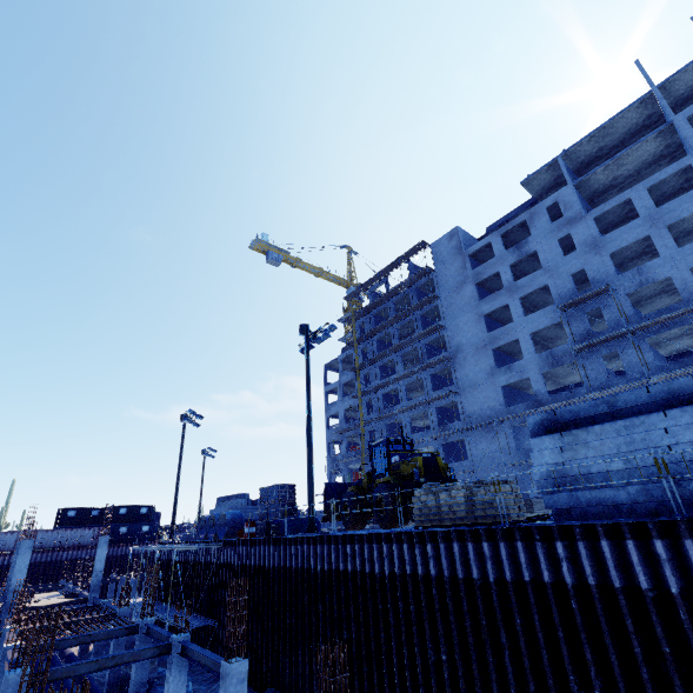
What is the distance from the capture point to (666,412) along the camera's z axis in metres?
8.62

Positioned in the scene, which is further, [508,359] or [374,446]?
[508,359]

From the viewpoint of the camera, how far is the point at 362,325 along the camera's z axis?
52920 mm

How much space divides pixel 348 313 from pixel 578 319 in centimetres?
4803

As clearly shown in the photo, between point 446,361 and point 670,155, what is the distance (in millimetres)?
26900

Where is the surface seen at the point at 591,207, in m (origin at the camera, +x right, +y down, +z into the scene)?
(24.85, -14.04, 38.52)

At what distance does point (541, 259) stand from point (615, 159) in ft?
32.7

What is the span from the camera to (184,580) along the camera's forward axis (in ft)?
85.5

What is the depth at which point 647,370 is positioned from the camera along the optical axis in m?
28.0

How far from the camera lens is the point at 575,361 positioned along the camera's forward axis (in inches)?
1193

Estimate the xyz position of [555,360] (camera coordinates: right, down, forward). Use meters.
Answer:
(18.50, 1.28, 33.21)

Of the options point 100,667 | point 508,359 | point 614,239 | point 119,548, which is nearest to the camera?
point 100,667

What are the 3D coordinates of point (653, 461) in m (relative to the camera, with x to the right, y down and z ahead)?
(7.03, 2.65, 8.57)

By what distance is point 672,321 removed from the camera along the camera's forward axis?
2753cm

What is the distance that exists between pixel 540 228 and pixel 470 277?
8312mm

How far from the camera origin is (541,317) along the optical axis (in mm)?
35143

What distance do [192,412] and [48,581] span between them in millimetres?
30884

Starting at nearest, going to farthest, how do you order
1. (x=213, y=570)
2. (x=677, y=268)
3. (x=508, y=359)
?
(x=213, y=570), (x=677, y=268), (x=508, y=359)

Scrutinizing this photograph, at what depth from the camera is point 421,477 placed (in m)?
15.9

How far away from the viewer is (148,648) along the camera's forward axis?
13.9 meters

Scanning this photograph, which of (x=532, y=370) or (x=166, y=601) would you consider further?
(x=532, y=370)

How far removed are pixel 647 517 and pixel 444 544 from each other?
5.30 meters

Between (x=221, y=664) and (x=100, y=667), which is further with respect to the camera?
(x=100, y=667)
